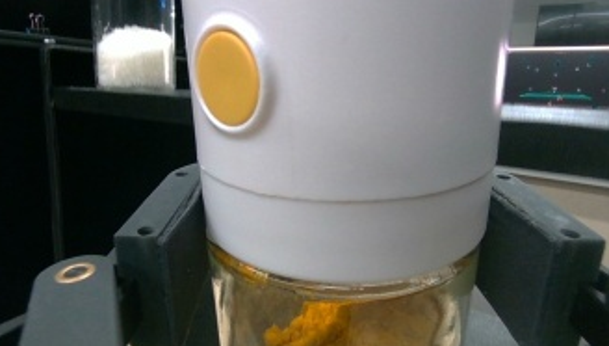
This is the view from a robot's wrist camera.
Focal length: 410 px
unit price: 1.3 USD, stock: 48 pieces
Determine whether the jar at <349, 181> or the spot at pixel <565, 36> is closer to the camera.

the jar at <349, 181>

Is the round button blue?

No, the round button is yellow.

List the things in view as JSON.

["white device with a yellow button and a clear base", "yellow-orange powder", "two dark gripper jaws", "clear container of white grains", "dark shelf", "dark screen-like panel"]

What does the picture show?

A dark gripper is around a white device with a yellow button and a clear base holding yellow-orange powder, with a container of white grains behind it.

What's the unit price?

1.3 USD

